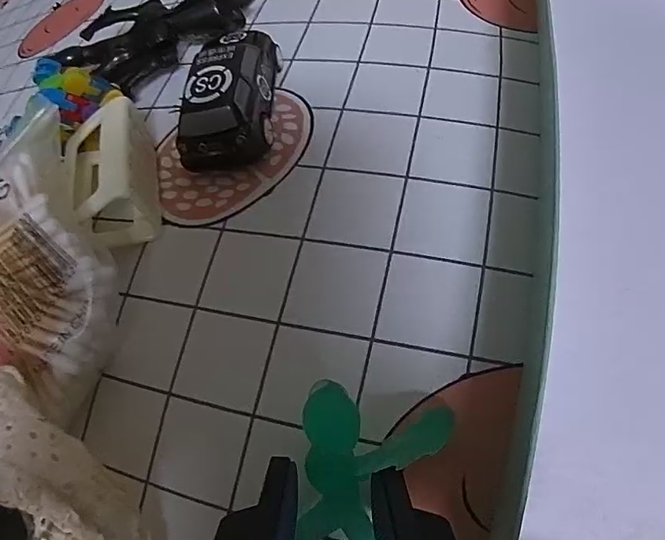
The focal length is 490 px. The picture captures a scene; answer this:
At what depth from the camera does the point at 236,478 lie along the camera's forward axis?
128mm

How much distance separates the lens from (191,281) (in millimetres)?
158

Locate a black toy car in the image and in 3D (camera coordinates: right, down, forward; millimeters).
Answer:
(230, 98), at (-34, -59, 154)

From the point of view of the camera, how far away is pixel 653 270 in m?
0.13

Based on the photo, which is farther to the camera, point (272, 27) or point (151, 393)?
point (272, 27)

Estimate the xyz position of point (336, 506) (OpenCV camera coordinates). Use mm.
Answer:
(1, 60, 113)

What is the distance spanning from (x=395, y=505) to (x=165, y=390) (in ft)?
0.28

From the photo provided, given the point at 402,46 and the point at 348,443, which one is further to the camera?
the point at 402,46

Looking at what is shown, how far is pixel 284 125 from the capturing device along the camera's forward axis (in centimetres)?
18.1

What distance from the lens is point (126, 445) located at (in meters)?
0.14

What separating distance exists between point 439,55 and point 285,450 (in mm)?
164

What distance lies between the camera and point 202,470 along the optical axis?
13.0cm

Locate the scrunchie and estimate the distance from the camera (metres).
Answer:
(45, 484), 0.090 metres

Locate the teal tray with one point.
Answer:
[545,232]

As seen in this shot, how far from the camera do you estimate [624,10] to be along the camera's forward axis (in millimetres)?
186

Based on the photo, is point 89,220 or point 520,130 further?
point 520,130

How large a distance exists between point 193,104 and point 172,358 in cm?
8.6

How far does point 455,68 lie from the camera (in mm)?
182

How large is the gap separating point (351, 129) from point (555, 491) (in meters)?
0.14

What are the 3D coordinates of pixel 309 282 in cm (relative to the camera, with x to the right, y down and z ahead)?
(-0.7, 0.4, 15.1)
